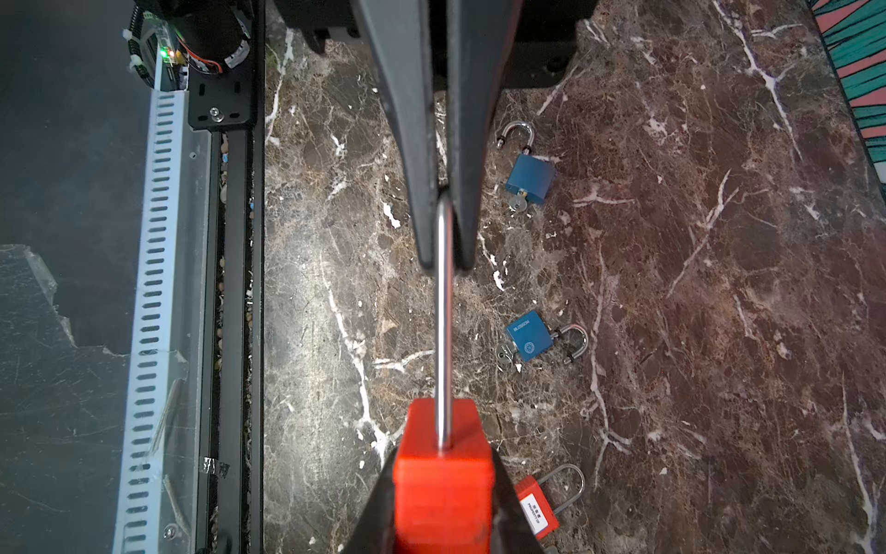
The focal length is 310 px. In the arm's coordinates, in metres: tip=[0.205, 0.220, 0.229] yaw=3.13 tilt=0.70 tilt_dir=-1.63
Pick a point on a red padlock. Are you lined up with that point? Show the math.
Red padlock: at (443, 490)
Going straight down, the gripper lands at: (435, 463)
Error right in the picture ≈ 0.001 m
Error up in the picture ≈ 0.001 m
Picture right, in the arm's axes = (cos(yaw), sin(yaw)) = (cos(3.13), sin(3.13)) = (-1.000, 0.012)
Picture up, in the arm's axes = (-sin(yaw), cos(yaw)) = (-0.012, -1.000)
Move = error right × picture right + error up × picture up = 0.001 × (-1.000, 0.012) + 0.001 × (-0.012, -1.000) = (-0.001, -0.001) m
New position = tip + move = (0.205, 0.220) + (-0.001, -0.001) = (0.204, 0.219) m
Length of the move = √((-0.001)² + (-0.001)²) = 0.001 m
Lined up (within 0.02 m)? 0.001 < 0.02, so yes
